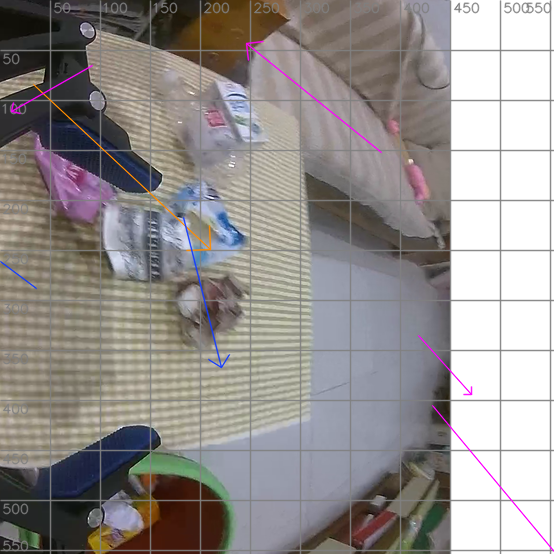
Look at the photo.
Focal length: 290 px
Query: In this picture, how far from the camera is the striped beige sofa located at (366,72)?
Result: roughly 34.7 inches
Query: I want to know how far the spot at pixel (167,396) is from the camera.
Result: roughly 10.8 inches
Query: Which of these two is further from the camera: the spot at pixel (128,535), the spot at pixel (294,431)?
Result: the spot at pixel (294,431)
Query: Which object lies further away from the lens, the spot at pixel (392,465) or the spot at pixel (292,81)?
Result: the spot at pixel (392,465)
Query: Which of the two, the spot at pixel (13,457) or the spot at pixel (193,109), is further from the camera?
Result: the spot at pixel (193,109)
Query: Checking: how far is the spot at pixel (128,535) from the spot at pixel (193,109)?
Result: roughly 22.7 inches
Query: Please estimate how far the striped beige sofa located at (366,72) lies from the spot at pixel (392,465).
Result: roughly 93.7 inches
